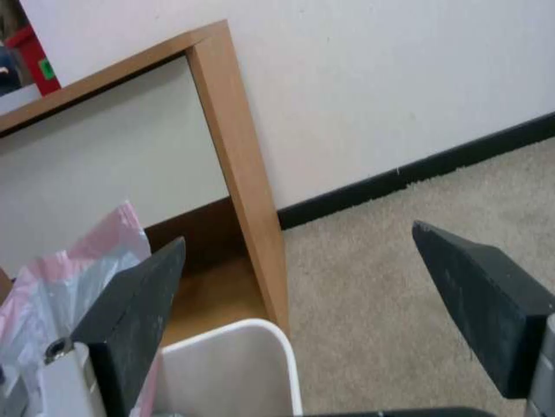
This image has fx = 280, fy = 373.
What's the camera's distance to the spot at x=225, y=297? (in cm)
61.4 centimetres

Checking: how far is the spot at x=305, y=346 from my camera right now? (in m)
0.574 metres

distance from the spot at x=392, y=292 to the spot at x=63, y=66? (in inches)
33.4 inches

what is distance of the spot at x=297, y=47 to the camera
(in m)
0.680 metres

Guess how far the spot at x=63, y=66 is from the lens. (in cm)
65.9 centimetres

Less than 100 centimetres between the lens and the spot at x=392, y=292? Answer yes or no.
yes

